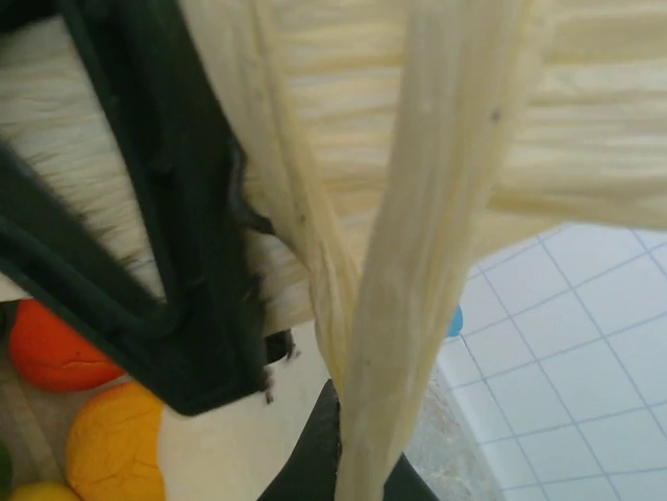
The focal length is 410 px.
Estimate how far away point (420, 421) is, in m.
0.473
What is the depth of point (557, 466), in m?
0.490
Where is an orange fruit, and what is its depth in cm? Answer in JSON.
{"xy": [52, 355], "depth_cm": 22.4}
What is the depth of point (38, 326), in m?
0.224
